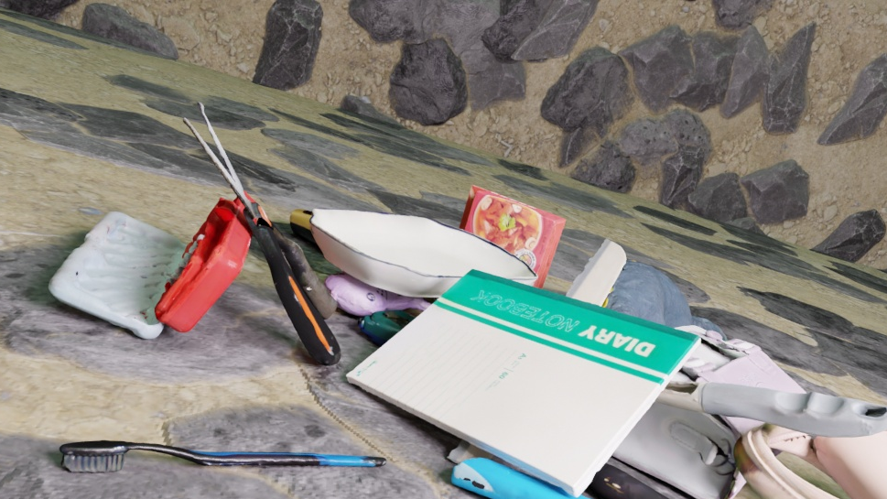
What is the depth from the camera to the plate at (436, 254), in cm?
82.3
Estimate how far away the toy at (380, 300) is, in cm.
79.1
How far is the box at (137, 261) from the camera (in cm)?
65.6
